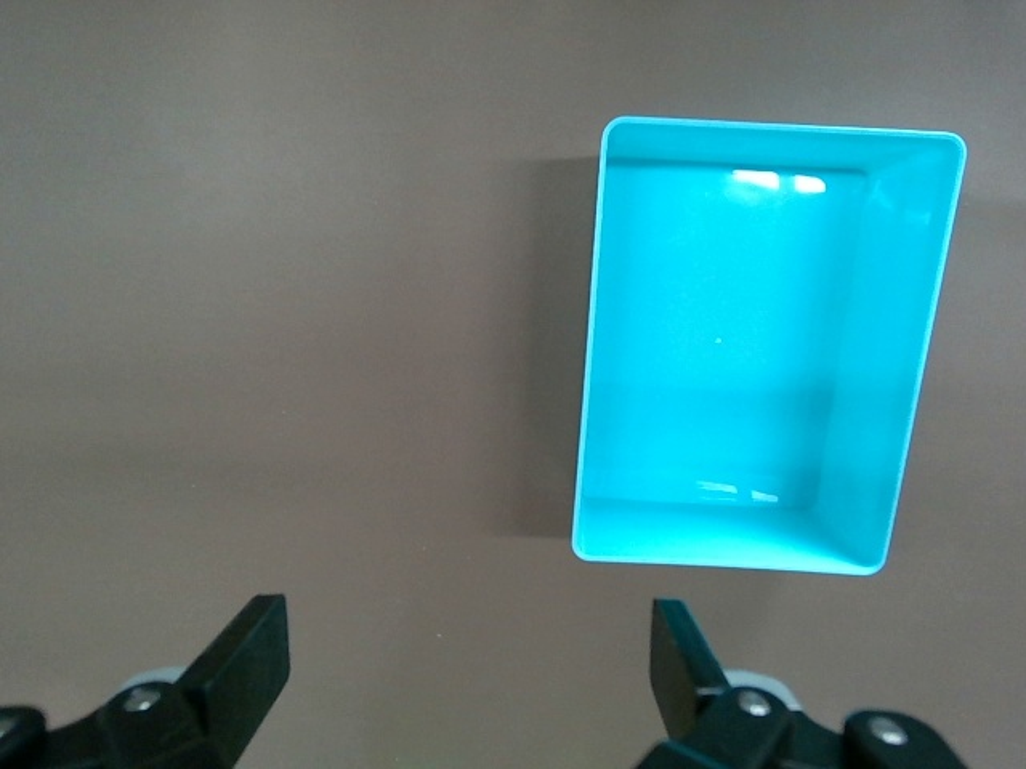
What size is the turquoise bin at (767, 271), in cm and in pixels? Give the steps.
Real size: about 31.6 cm
Opposite edges: (752, 568), (784, 126)
Size in the image = sqrt((784 - 752)^2 + (568 - 126)^2) = 443 px
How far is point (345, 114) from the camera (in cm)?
50.6
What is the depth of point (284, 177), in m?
0.518
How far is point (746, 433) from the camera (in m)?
0.553
